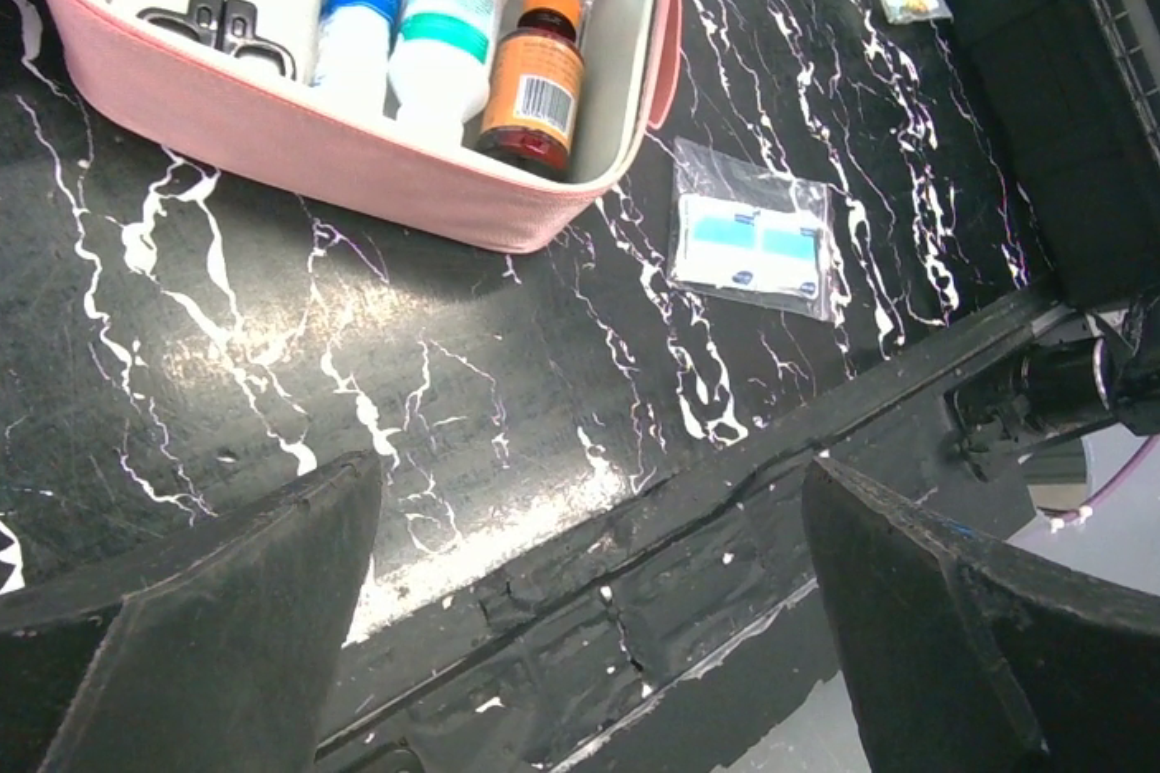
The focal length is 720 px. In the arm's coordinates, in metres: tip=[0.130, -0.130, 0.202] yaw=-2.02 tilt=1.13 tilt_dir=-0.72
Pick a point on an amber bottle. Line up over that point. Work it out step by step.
Amber bottle: pixel (532, 80)
Spot straight below the gripper: (382, 492)
Gap right in the picture ≈ 0.046 m
Gap up in the picture ≈ 0.185 m
Picture right, in the arm's axes = (cos(yaw), sin(yaw)) = (cos(-2.02), sin(-2.02)) = (-0.434, -0.901)
Picture up, in the arm's axes = (-sin(yaw), cos(yaw)) = (0.901, -0.434)
Move = gap right · picture right + gap up · picture up = 0.046 · (-0.434, -0.901) + 0.185 · (0.901, -0.434) = (0.147, -0.122) m
Goal = tip + move = (0.130, -0.130) + (0.147, -0.122) = (0.277, -0.252) m
Distance to move = √(0.147² + (-0.122)²) = 0.191 m
Lined up before moving (within 0.02 m)? 0.191 ≥ 0.02, so no
